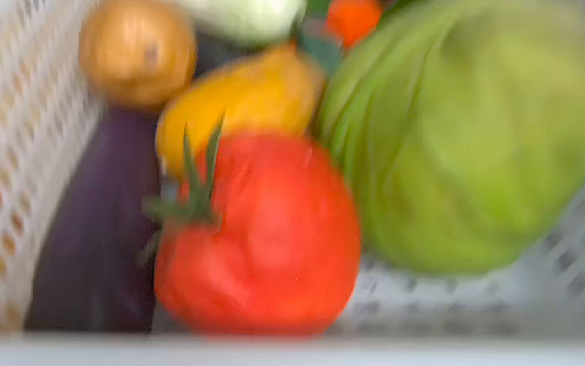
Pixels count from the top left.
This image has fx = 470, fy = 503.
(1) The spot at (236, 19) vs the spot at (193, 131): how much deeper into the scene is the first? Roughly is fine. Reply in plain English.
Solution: Just about 0.10 metres.
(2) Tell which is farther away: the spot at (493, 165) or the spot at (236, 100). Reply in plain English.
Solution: It would be the spot at (236, 100).
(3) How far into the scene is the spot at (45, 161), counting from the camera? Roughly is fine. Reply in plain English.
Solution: The spot at (45, 161) sits about 0.19 metres away.
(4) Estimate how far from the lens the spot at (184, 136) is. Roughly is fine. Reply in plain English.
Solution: Its depth is about 0.19 metres.
